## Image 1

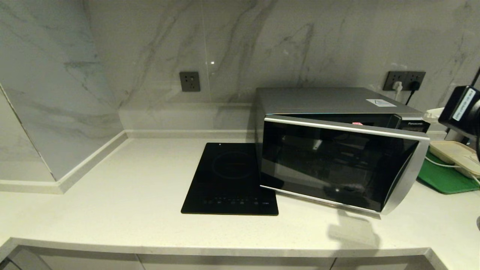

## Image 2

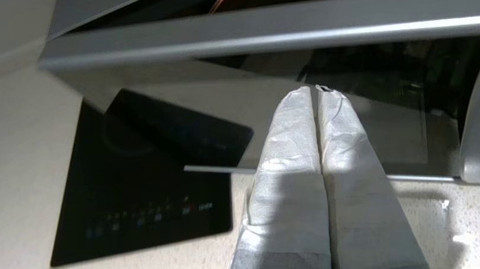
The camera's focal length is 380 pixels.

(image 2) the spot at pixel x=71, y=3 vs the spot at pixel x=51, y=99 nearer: The spot at pixel x=71, y=3.
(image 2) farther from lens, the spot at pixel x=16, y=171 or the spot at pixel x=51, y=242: The spot at pixel x=16, y=171.
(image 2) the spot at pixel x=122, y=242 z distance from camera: 59.6 cm.
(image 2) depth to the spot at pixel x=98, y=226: 63.3 cm.
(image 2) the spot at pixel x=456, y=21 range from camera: 16.8 cm.
